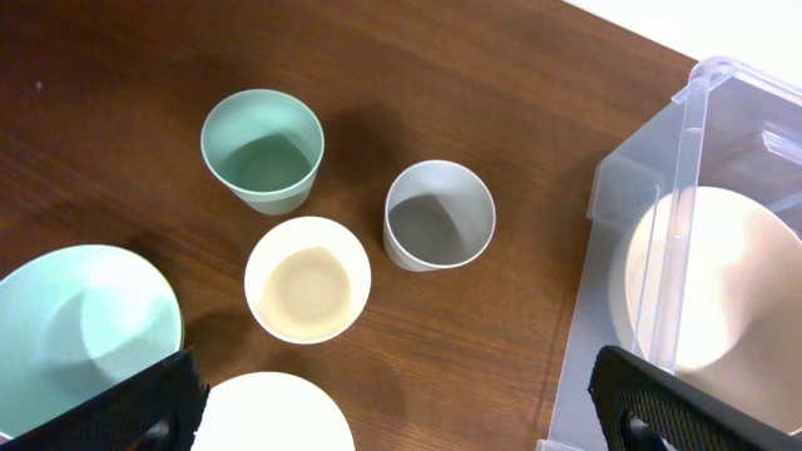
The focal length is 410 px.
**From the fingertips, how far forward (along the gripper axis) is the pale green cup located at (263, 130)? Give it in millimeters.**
243

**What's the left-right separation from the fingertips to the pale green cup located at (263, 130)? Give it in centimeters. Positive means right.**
-10.6

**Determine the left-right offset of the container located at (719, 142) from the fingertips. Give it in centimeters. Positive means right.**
27.7

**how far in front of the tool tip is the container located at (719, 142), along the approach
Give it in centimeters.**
27.6

